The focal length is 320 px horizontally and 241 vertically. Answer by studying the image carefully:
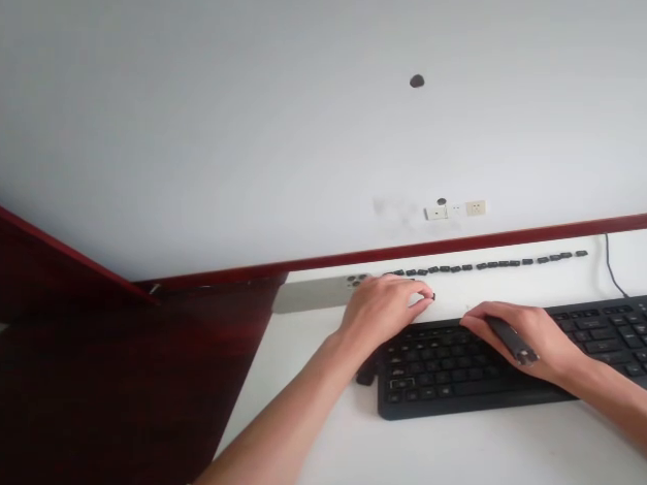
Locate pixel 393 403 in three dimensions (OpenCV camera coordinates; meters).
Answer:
(0.074, 0.241, 0.337)

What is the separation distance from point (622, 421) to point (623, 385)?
4.0 cm

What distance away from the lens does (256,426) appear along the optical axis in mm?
313

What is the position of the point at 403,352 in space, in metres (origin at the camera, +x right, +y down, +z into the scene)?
(0.096, 0.184, 0.383)

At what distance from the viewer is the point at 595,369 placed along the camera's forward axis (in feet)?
0.745

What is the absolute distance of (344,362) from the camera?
0.341m

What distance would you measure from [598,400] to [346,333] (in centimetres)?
26.8

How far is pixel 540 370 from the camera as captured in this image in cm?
24.7

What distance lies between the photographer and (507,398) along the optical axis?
0.282 metres

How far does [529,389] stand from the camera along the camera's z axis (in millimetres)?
279

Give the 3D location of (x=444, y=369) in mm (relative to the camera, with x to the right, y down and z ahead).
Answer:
(134, 196, 334)

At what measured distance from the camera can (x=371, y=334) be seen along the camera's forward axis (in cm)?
35.9

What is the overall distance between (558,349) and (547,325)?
0.035 metres

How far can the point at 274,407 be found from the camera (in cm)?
32.6

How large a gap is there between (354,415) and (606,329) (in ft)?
1.070

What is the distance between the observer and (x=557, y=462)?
0.717 ft
